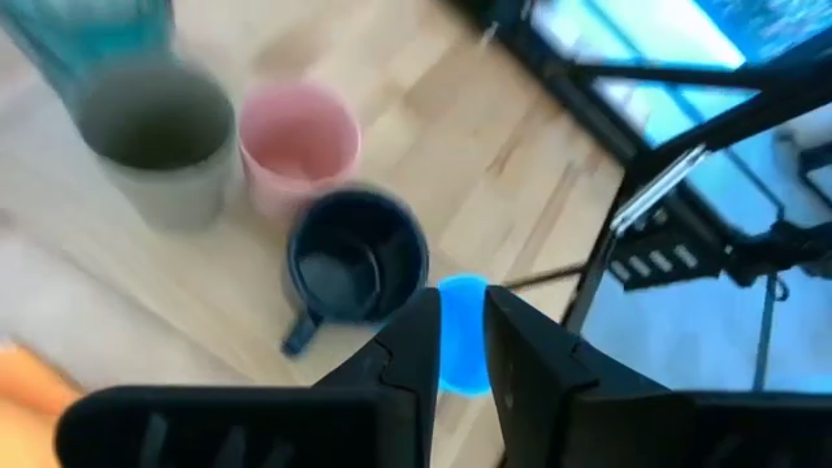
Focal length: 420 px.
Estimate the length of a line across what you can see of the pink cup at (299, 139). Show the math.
Real size ≈ 7.7 cm
Edge pixels: (288, 84), (312, 198)
Size in pixels = √((312 - 288)² + (198 - 84)²) = 116 px
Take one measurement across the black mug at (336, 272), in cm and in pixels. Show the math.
Real size ≈ 9.9 cm
Edge pixels: (287, 270), (426, 276)
Size in pixels = √((426 - 287)² + (276 - 270)²) = 139 px
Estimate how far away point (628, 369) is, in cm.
6.3
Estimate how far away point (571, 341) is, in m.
0.074
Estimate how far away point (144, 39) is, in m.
0.225
